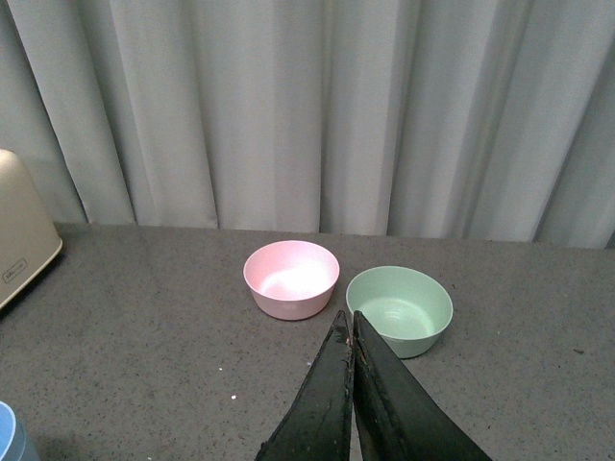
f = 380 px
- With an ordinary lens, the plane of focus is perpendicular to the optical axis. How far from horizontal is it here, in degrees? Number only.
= 58
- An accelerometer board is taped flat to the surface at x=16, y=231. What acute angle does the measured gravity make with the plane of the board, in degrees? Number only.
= 2
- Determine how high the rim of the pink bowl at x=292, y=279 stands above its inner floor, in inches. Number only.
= 2
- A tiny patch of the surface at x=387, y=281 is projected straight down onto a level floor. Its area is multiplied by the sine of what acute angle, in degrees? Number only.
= 21
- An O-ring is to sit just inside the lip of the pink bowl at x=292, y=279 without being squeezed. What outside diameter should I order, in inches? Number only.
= 5
